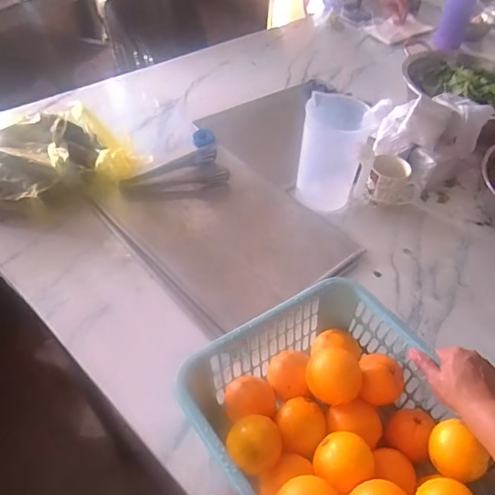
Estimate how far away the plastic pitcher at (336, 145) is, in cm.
92.5
